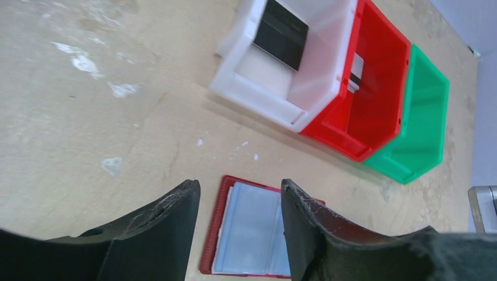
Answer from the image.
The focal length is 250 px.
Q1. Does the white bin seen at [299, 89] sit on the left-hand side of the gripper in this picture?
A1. no

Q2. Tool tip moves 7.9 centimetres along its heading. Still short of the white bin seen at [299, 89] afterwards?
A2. yes

